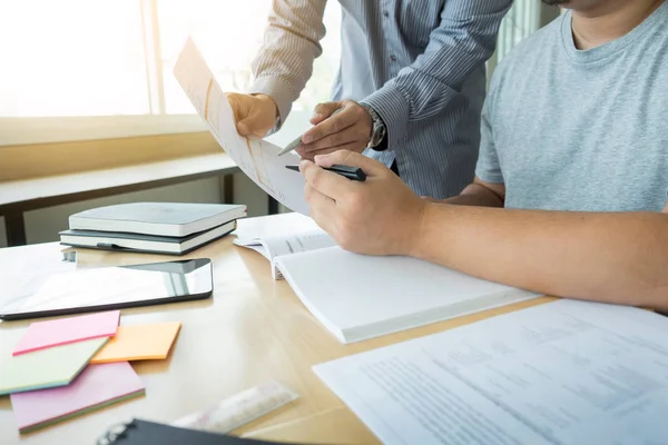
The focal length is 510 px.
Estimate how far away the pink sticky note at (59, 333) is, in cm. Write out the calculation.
Edges: (19, 340), (119, 321)
Physical size ≈ 10.0 cm
Size in the image = √((119 - 19)² + (340 - 321)²) = 102 px
Distance from the camera = focal length · physical size / size in the image = 510 · 10.0 / 102 = 50.0 cm
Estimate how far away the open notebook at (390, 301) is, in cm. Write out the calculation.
Edges: (275, 258), (537, 296)
Physical size ≈ 29.9 cm
Size in the image = √((537 - 275)² + (296 - 258)²) = 265 px
Distance from the camera = focal length · physical size / size in the image = 510 · 29.9 / 265 = 57.5 cm
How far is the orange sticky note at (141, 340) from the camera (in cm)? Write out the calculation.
Edges: (90, 362), (181, 322)
Physical size ≈ 9.2 cm
Size in the image = √((181 - 90)² + (362 - 322)²) = 99 px
Distance from the camera = focal length · physical size / size in the image = 510 · 9.2 / 99 = 47.4 cm
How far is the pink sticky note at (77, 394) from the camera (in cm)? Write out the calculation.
Edges: (14, 414), (137, 374)
Physical size ≈ 10.0 cm
Size in the image = √((137 - 14)² + (414 - 374)²) = 129 px
Distance from the camera = focal length · physical size / size in the image = 510 · 10.0 / 129 = 39.5 cm
